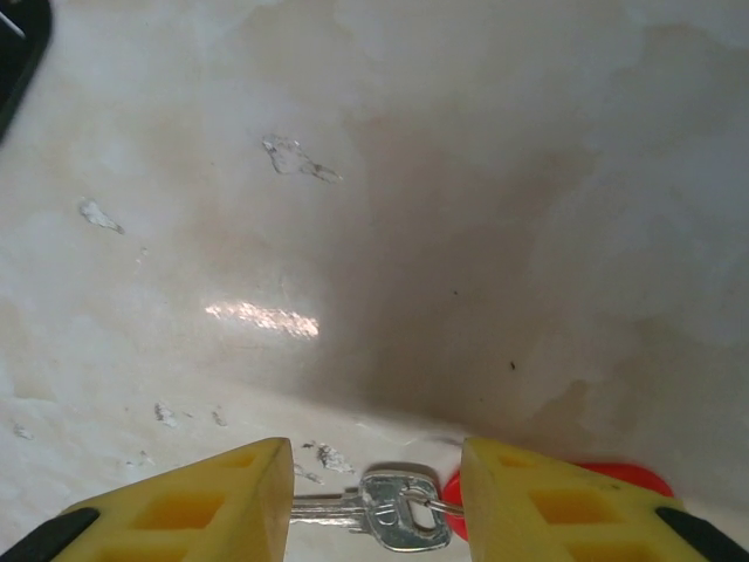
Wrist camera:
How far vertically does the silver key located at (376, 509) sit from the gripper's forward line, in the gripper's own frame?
28 millimeters down
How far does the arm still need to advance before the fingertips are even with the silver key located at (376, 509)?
10 millimeters
